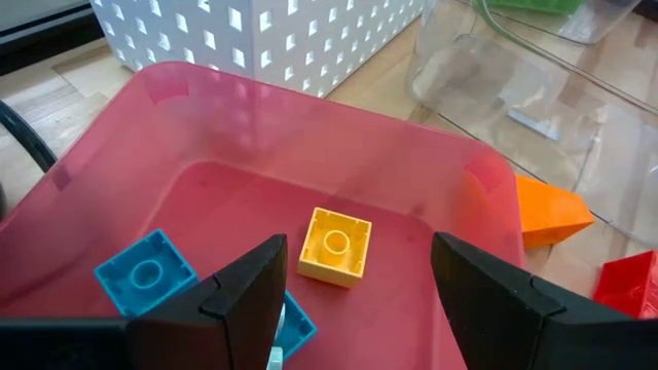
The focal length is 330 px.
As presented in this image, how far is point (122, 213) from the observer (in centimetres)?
17.1

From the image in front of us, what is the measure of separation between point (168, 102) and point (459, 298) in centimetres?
16.8

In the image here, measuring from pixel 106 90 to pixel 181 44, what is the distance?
9.1 centimetres

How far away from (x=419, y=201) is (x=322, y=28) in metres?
0.122

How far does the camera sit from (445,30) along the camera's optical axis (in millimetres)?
348

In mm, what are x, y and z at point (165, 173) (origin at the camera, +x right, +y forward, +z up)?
(-99, 197, 9)

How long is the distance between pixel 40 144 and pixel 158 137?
82mm

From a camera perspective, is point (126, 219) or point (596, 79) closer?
point (126, 219)

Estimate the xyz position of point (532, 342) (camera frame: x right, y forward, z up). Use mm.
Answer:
(37, 60, -28)

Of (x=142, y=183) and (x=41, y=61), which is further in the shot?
(x=41, y=61)

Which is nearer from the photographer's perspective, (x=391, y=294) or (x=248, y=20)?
(x=248, y=20)

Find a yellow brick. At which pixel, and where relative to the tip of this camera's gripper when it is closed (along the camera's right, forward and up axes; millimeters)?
(336, 245), offset (-8, 65, -11)

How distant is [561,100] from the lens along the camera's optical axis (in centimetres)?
31.0

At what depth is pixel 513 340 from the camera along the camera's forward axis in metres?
0.066

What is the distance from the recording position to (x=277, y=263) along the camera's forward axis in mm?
90

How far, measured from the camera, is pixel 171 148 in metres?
0.195

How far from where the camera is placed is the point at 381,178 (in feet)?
0.650

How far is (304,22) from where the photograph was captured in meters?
0.181
